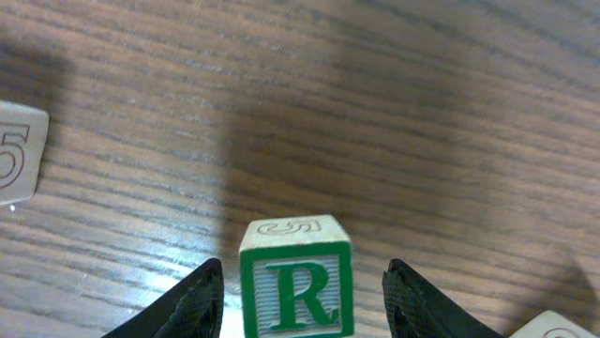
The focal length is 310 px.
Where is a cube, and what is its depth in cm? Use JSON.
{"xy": [294, 249], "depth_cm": 7.8}
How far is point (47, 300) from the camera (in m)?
0.105
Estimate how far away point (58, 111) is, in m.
0.101
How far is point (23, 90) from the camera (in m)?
0.100
